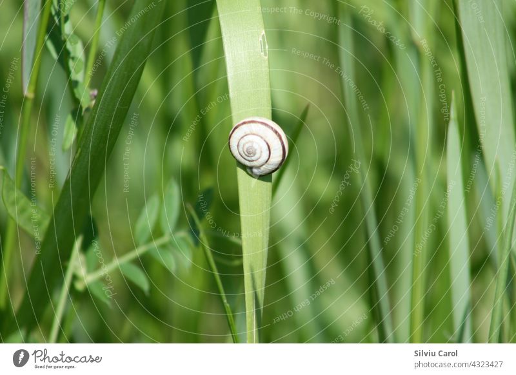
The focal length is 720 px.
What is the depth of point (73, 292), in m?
0.197
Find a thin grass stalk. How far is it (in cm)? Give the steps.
Pixel: (420, 214)
Edge pixels: (416, 342), (424, 56)
Apparent size = sqrt((424 - 416)^2 + (342 - 56)^2) = 286 px
Actual size ≈ 7.7 cm
Depth = focal length * actual size / apparent size = 720 * 7.7 / 286 = 19.4 cm
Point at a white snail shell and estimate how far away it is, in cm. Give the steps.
Pixel: (258, 145)
Edge pixels: (236, 124), (280, 165)
Apparent size = sqrt((280 - 236)^2 + (165 - 124)^2) = 60 px
Actual size ≈ 1.6 cm
Depth = focal length * actual size / apparent size = 720 * 1.6 / 60 = 19.2 cm
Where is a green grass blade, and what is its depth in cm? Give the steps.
Pixel: (364, 182)
Edge pixels: (341, 4), (387, 339)
Apparent size = sqrt((387 - 341)^2 + (339 - 4)^2) = 338 px
Actual size ≈ 9.2 cm
Depth = focal length * actual size / apparent size = 720 * 9.2 / 338 = 19.6 cm
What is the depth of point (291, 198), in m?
0.199
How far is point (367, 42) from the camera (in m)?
0.202
